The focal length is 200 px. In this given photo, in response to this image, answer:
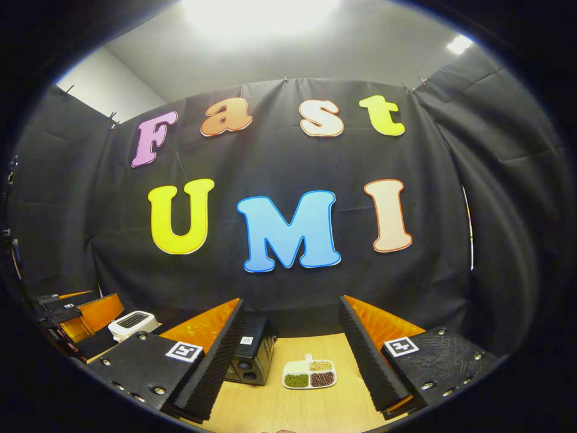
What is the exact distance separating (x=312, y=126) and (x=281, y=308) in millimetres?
748

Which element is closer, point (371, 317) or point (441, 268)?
point (371, 317)

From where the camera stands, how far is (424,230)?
0.567 metres

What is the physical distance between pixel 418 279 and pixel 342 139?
25.49 inches

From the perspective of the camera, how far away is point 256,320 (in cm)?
49.5

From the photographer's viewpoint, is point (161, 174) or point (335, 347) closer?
point (335, 347)

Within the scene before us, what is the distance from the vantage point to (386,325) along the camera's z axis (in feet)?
0.288

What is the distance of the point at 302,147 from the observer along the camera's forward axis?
0.629 meters

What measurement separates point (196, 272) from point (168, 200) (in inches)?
12.81

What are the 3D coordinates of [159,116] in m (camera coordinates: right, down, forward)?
(-0.659, -0.591, 0.688)

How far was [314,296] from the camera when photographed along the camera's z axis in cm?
58.2

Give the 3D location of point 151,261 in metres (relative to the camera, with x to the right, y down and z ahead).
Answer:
(-0.551, 0.200, 0.606)

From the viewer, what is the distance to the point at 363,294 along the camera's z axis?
573mm

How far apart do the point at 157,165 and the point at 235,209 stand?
45.1cm

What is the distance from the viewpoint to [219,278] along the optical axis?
1.975 feet

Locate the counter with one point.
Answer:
[297,406]

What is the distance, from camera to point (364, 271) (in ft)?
1.893

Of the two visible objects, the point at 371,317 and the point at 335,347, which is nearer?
the point at 371,317
